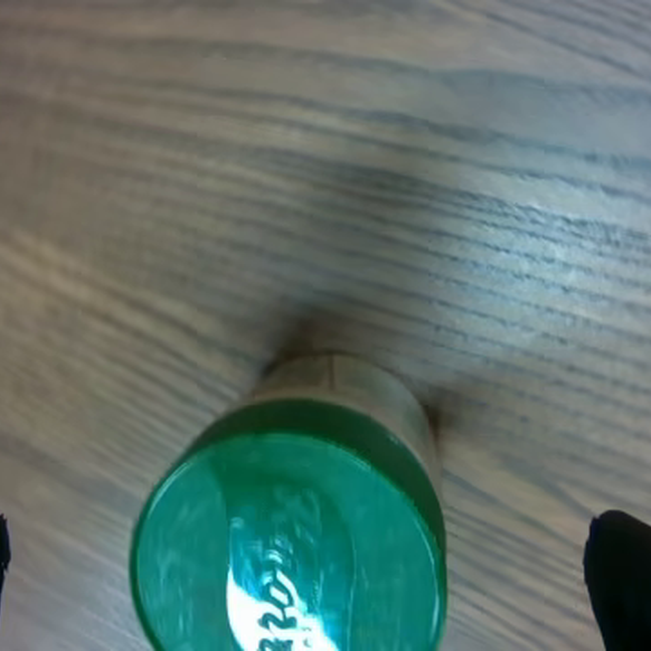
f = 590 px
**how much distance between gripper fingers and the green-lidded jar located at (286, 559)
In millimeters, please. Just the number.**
24

